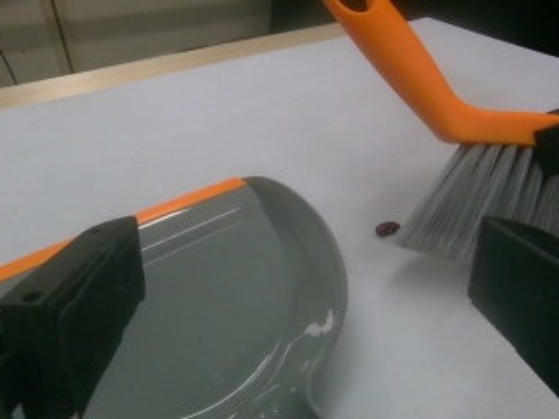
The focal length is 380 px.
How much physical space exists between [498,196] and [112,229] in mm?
183

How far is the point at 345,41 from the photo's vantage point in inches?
20.66

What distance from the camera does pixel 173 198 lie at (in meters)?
0.25

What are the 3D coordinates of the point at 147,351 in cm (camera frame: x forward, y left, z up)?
(16.9, 6.0, -6.4)

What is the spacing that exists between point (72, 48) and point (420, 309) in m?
1.47

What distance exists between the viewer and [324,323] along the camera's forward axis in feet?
0.62

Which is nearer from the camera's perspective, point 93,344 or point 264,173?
point 93,344

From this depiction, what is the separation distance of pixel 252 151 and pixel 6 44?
1258mm

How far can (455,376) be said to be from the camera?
176 mm

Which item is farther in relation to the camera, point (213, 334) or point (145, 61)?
point (145, 61)

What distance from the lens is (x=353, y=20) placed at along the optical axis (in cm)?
17.7

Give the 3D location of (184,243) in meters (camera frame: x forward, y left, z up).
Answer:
(0.218, 0.055, -0.020)

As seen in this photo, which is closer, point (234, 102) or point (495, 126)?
point (495, 126)

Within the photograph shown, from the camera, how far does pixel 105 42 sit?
53.19 inches

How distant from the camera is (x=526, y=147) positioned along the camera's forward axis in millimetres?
189

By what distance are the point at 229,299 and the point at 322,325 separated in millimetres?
49

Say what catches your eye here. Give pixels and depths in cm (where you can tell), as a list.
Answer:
- orange lip (186, 199): 24.6 cm
- small dark bean (388, 229)
- bristles (489, 191): 19.0 cm

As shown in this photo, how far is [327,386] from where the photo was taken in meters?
0.17
